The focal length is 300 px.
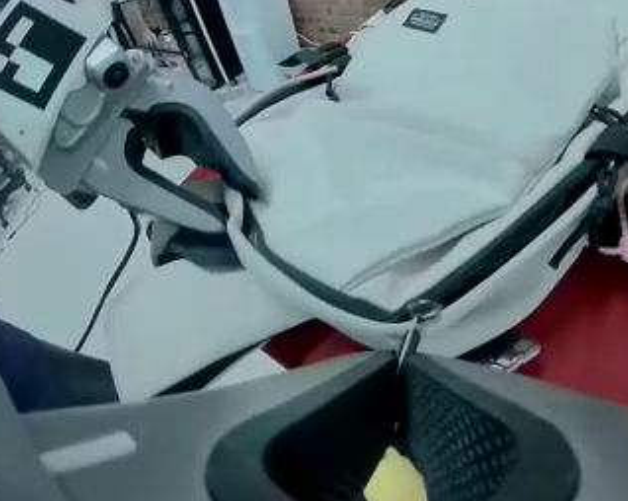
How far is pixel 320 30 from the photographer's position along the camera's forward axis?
164.3 centimetres

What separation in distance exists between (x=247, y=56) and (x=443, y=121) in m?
1.969

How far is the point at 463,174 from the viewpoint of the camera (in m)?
0.168

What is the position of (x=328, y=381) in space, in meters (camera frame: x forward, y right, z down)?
(0.088, 0.003, 0.039)

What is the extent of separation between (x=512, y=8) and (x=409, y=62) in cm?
11.9

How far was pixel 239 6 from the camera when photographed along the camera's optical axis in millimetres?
1409

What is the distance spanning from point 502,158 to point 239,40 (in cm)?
201.7

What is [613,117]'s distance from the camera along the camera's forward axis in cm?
12.6

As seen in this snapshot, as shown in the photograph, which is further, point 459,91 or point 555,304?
point 459,91

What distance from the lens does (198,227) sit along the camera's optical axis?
196mm

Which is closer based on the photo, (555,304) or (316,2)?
(555,304)

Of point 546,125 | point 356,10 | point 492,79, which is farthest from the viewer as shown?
point 356,10

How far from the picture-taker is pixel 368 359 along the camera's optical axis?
0.102m

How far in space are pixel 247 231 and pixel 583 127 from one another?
247 millimetres

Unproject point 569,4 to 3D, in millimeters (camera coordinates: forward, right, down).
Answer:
(145, 217, -223)

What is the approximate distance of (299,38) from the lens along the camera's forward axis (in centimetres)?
175.9

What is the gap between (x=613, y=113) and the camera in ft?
0.413

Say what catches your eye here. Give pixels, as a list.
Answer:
- yellow tag [392,492]
